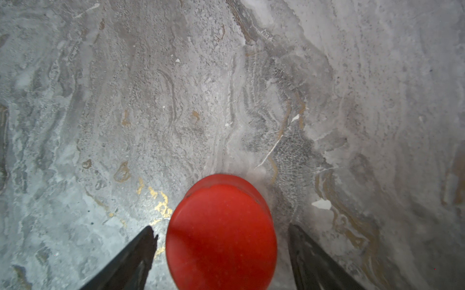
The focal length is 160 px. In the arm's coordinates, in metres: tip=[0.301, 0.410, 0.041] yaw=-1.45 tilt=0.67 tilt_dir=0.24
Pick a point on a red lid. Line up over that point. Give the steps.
Red lid: pixel (221, 233)
Going straight down, the gripper lands at: (224, 235)
Offset right in the picture ≈ -0.001 m
Offset up in the picture ≈ 0.003 m
Picture right, in the arm's axes = (cos(yaw), sin(yaw)) = (cos(-1.45), sin(-1.45)) = (0.121, -0.993)
Picture up, in the arm's axes = (-sin(yaw), cos(yaw)) = (0.993, 0.121)
Move = offset right × picture right + offset up × picture up = -0.001 × (0.121, -0.993) + 0.003 × (0.993, 0.121) = (0.003, 0.001) m
Goal = tip + move = (0.301, 0.410) + (0.003, 0.001) = (0.304, 0.411) m
Distance to move = √(0.003² + 0.001²) = 0.003 m
Lined up already (within 0.02 m)? 0.003 < 0.02, so yes
